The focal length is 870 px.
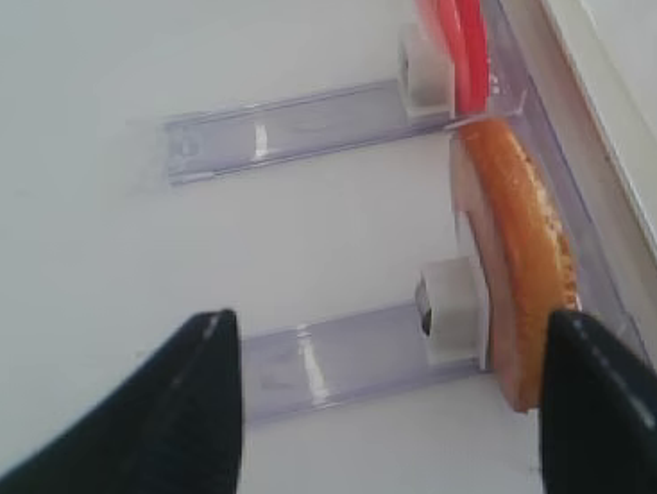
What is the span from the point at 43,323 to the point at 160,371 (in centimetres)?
27.2

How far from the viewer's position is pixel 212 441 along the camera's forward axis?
106 millimetres

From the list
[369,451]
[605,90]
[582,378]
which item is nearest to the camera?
[582,378]

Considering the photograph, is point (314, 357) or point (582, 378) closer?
point (582, 378)

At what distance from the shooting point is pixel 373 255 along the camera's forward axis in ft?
1.182

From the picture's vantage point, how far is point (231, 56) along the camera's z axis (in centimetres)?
40.9

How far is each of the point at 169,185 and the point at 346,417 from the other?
12.5 cm

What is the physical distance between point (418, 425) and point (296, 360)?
0.052m

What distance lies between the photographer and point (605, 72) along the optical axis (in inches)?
15.16

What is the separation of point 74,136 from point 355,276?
5.59 inches

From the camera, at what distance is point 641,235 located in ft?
1.137

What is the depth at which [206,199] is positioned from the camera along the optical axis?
0.375m

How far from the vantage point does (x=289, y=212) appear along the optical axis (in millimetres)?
370

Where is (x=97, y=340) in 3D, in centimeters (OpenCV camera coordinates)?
(-8.8, 3.5, 35.1)

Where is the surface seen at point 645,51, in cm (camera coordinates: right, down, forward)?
(14.6, -9.0, 39.1)

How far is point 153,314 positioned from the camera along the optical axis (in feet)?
1.164

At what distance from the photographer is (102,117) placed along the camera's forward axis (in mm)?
397

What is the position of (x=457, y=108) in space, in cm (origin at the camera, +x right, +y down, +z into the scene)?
(5.5, -5.9, 36.8)

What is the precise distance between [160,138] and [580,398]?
0.313 metres

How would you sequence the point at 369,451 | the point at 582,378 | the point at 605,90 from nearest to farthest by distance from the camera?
the point at 582,378 → the point at 369,451 → the point at 605,90

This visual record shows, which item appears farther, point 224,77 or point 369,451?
point 224,77

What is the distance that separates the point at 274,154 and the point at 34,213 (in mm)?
102

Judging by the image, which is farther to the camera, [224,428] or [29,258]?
[29,258]
